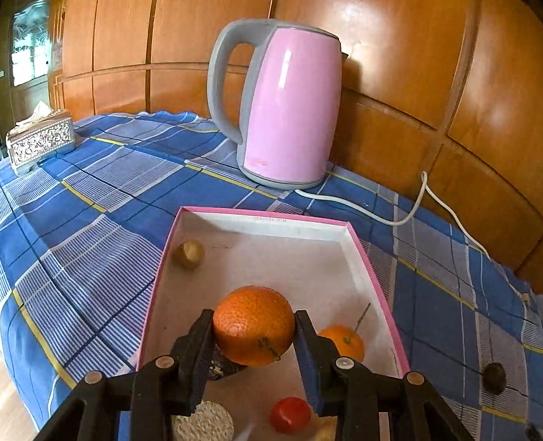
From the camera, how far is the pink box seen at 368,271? Its depth is about 21.8cm.
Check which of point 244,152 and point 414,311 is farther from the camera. point 244,152
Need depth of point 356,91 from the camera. 41.2cm.
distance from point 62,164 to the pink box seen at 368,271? Roughly 56.2cm in a straight line.
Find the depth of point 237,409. Roughly 12.4cm.
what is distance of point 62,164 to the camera Roughly 35.2cm from the viewpoint.
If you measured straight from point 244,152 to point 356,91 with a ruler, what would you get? My estimate is 26.7cm.
